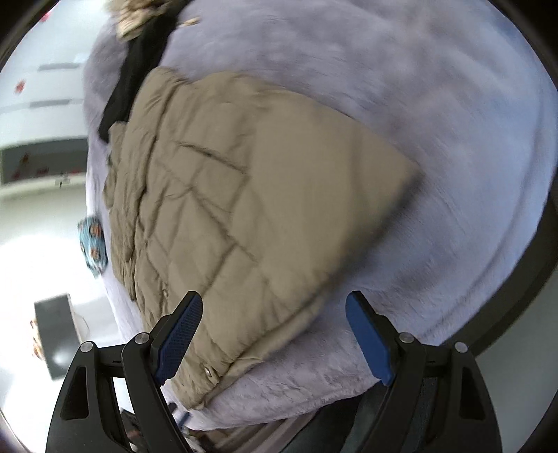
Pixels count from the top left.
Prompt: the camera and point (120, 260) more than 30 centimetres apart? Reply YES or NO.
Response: YES.

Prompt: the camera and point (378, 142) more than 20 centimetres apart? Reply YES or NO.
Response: NO.

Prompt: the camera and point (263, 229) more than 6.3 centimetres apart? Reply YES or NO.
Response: YES.

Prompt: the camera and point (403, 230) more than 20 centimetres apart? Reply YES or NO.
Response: NO.

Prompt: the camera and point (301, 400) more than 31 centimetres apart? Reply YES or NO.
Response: NO.

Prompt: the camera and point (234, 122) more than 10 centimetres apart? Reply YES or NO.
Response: YES.

